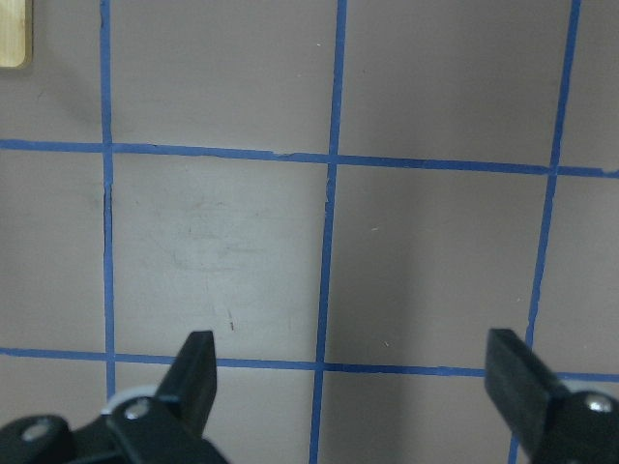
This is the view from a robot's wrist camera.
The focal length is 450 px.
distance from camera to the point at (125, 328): 20.0 in
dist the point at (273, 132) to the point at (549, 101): 11.6 in
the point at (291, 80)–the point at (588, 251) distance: 14.8 in
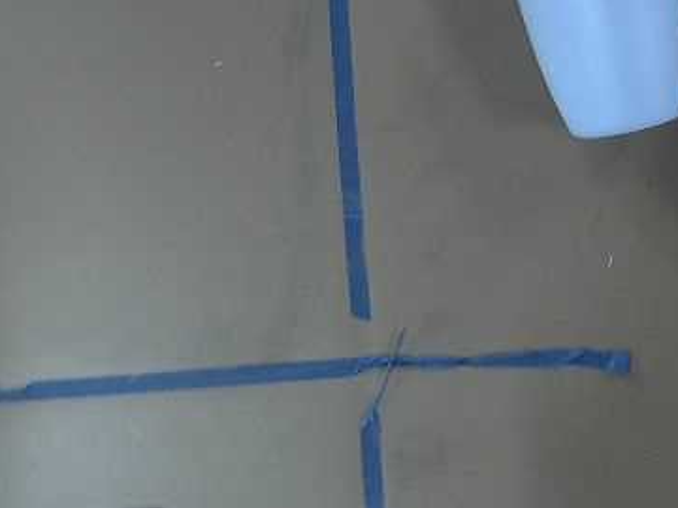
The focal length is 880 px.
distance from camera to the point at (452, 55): 17.2 in
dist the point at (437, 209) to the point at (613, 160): 3.6 in
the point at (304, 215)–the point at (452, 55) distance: 4.4 in
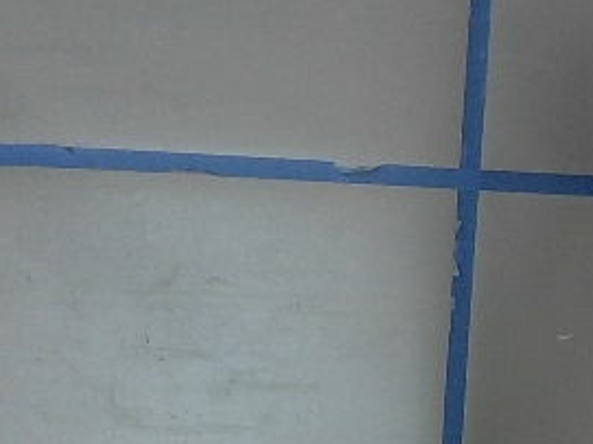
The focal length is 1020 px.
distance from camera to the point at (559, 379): 19.0 in
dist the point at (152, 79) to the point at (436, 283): 6.4 in
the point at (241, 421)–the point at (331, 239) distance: 3.9 in
